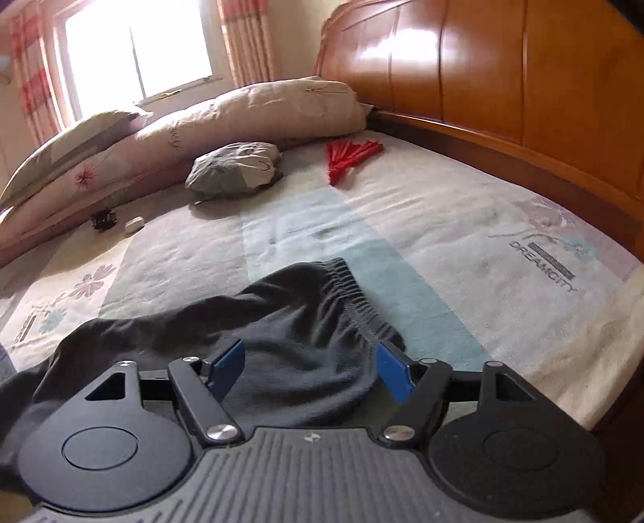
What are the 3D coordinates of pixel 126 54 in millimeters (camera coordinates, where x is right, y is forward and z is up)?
(-1606, 1668, 1927)

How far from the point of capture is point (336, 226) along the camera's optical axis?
1.365 ft

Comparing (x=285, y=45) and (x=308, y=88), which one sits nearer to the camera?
(x=308, y=88)

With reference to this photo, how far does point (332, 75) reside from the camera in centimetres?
121.2

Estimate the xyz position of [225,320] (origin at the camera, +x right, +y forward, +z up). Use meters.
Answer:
(-0.083, 0.280, -0.042)

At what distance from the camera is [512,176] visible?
0.446 m

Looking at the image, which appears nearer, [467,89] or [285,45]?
[467,89]

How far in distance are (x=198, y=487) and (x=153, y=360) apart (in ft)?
0.846

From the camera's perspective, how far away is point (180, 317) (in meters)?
0.278

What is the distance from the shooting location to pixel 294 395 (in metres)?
0.210

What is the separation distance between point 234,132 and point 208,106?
16.9cm

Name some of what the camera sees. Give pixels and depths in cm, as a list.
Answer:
- elastic waistband (354, 294): 25.6 cm

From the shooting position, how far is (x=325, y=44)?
4.116ft

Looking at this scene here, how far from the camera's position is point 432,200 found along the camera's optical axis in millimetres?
425

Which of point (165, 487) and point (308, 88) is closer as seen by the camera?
point (165, 487)

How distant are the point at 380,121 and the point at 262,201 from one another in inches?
23.04

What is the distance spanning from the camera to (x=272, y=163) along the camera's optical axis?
65.9cm

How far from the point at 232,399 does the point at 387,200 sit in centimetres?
37.0
